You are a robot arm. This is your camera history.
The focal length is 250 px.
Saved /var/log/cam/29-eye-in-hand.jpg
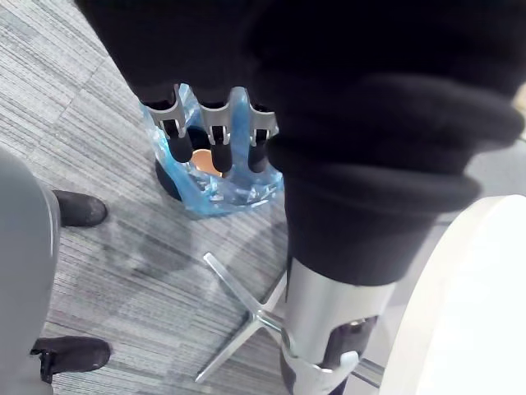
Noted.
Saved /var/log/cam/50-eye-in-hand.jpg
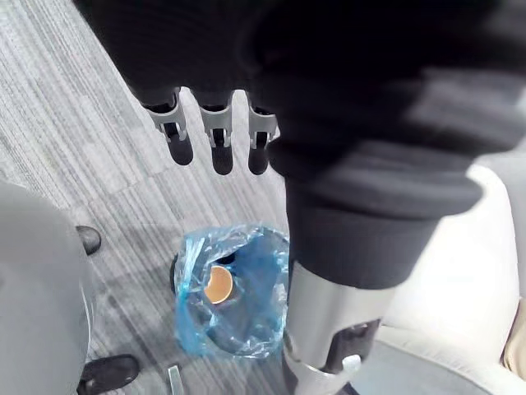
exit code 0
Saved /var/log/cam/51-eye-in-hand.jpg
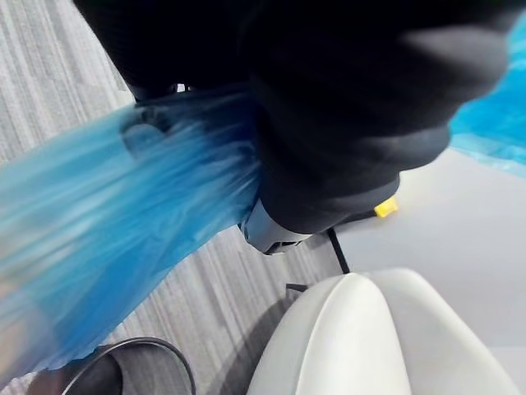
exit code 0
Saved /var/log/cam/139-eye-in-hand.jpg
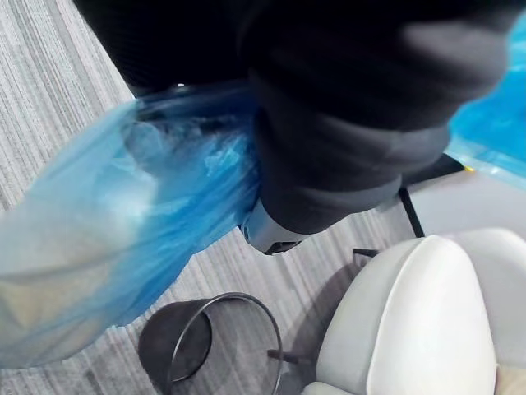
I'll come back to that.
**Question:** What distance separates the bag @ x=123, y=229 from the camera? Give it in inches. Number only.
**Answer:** 3.1

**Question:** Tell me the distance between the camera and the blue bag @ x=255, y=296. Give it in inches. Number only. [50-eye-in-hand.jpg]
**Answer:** 20.5

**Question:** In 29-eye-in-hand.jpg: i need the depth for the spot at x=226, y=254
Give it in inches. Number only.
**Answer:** 26.8

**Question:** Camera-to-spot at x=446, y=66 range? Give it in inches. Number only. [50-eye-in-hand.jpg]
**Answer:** 1.5

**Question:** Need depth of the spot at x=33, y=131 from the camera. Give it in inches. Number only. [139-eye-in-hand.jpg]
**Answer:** 20.8

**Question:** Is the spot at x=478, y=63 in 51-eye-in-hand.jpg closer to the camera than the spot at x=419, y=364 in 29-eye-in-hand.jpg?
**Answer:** Yes.

